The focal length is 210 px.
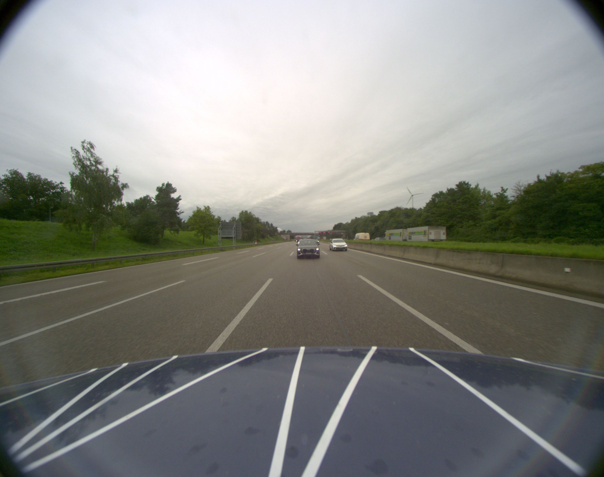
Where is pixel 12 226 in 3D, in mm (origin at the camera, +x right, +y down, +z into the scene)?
(-29488, -1502, 21547)

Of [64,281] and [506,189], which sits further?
[506,189]

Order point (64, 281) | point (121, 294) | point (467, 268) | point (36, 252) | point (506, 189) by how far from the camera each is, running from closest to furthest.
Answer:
1. point (121, 294)
2. point (467, 268)
3. point (64, 281)
4. point (36, 252)
5. point (506, 189)

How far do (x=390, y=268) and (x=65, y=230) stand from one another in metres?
36.7

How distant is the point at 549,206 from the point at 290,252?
3996 centimetres

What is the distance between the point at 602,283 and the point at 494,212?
52627 mm

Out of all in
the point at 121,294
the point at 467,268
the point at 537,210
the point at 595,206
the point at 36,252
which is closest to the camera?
the point at 121,294

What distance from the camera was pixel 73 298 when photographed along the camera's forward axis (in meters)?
6.86

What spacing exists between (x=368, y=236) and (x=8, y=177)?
6290 centimetres

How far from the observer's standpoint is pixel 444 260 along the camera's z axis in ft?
33.2

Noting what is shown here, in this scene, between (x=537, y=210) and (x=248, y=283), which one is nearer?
(x=248, y=283)

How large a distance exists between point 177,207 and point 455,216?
65.2 m

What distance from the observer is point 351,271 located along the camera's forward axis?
33.0 ft

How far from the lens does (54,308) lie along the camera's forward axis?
5826 mm

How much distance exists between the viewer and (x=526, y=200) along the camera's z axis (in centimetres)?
3514

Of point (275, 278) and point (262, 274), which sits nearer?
point (275, 278)

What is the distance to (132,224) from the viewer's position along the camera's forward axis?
3216 centimetres

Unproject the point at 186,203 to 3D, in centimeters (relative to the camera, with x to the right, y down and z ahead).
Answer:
(-2369, -756, 4310)

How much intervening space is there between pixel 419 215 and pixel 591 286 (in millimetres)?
78172

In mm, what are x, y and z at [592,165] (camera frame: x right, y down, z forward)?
(39629, -10263, 29051)

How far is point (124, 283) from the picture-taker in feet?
29.8

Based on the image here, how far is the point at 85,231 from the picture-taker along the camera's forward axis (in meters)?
28.0

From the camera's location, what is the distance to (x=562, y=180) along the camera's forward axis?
32.1 m
